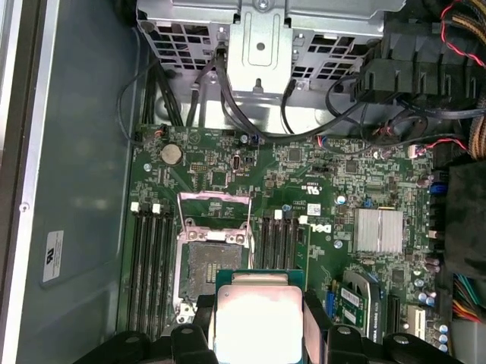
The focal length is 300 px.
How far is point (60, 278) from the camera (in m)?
0.194
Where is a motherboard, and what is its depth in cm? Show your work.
Location: (342, 218)
Endpoints: (126, 231), (428, 240)
Size in pixels = √((428 − 126)² + (240 − 231)²) = 302 px
Real size ≈ 30.0 cm
Depth = focal length × real size ÷ size in pixels = 300 × 30.0 ÷ 302 = 29.8 cm
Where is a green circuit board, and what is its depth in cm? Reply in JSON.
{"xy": [301, 181], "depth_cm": 30.2}
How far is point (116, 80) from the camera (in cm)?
25.7
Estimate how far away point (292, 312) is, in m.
0.147
